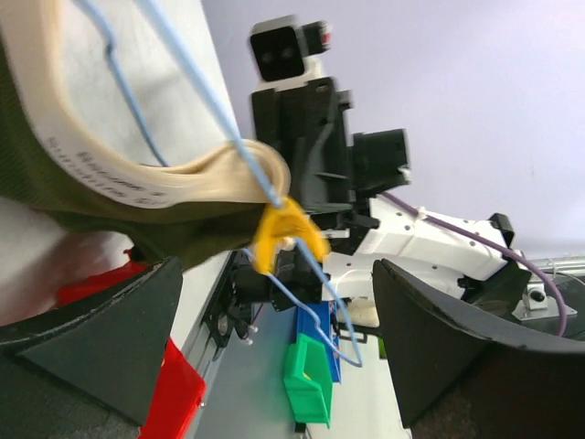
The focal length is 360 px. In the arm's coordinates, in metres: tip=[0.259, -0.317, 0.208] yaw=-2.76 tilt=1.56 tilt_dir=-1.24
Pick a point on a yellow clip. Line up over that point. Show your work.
Yellow clip: at (287, 221)
Where the gripper would land: left of the picture
Offset right in the picture ≈ 0.027 m
Offset up in the picture ≈ 0.042 m
Picture right, in the arm's axes = (cos(yaw), sin(yaw)) = (cos(-2.76), sin(-2.76)) = (-0.928, -0.372)
Picture up, in the arm's axes = (-sin(yaw), cos(yaw)) = (0.372, -0.928)
Move = offset right × picture right + offset up × picture up = 0.027 × (-0.928, -0.372) + 0.042 × (0.372, -0.928) = (-0.009, -0.049) m
New position = tip + move = (0.259, -0.317) + (-0.009, -0.049) = (0.250, -0.366) m
Length of the move = √((-0.009)² + (-0.049)²) = 0.050 m
Lined up before moving (within 0.02 m)? 0.050 ≥ 0.02, so no
